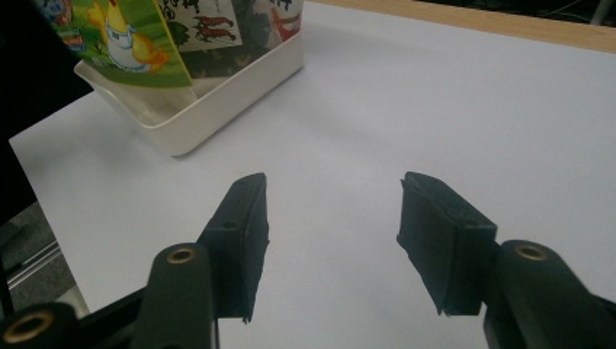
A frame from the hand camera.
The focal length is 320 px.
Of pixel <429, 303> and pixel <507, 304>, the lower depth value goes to pixel <507, 304>.
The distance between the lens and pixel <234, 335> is 21.5 cm.
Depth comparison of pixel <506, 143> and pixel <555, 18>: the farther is pixel <555, 18>.
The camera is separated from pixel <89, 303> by 25.4 cm.
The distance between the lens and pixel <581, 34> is 38.0 cm.
